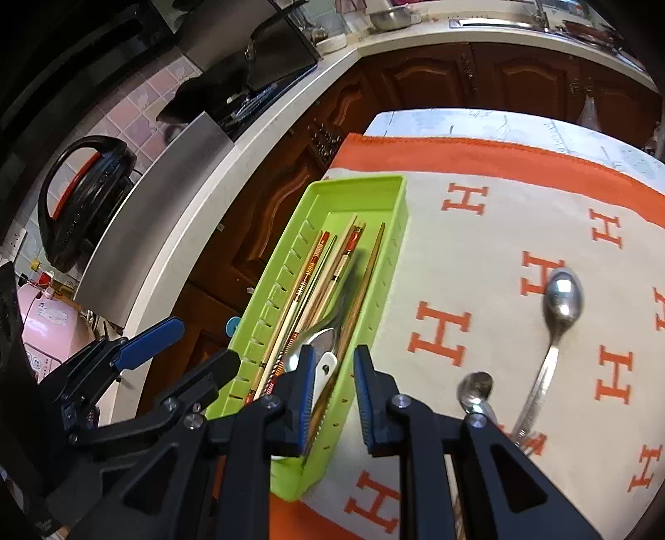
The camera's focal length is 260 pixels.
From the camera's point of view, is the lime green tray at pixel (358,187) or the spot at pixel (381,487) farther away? lime green tray at pixel (358,187)
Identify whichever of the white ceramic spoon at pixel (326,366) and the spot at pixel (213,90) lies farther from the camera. spot at pixel (213,90)
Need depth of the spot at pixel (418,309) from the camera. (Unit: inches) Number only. 8.2
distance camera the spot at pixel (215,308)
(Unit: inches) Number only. 14.3
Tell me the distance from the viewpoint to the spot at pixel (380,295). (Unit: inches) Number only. 8.4
